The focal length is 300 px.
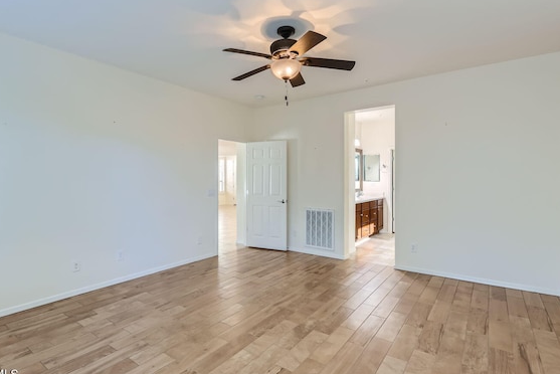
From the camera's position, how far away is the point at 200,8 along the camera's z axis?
7.92 feet

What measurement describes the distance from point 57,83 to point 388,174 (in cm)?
651

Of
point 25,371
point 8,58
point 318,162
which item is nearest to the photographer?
point 25,371

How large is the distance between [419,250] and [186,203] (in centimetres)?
349

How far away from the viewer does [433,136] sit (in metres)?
4.20

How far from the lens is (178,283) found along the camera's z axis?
3.82m

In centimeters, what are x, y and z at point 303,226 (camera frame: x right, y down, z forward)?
(40, 71, 547)

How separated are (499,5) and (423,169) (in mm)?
2180

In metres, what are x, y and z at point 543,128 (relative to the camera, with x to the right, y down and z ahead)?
(3.00, -0.68, 3.59)

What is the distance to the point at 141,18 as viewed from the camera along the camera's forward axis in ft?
8.42

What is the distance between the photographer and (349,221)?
521 centimetres

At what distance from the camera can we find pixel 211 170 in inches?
200

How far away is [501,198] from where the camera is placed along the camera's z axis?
3.82 meters

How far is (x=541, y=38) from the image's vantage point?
313 centimetres

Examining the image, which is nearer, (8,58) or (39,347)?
(39,347)

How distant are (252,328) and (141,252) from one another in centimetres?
219

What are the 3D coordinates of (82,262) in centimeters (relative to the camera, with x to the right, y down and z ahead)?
(-232, 89, 347)

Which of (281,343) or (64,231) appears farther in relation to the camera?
(64,231)

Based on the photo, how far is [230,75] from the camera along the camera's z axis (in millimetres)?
4026

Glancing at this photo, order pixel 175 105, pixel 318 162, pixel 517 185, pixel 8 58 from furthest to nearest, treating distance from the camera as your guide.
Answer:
1. pixel 318 162
2. pixel 175 105
3. pixel 517 185
4. pixel 8 58

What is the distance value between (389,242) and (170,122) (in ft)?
15.4

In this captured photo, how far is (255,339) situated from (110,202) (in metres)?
2.52

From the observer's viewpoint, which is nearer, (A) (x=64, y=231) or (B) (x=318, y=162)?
(A) (x=64, y=231)
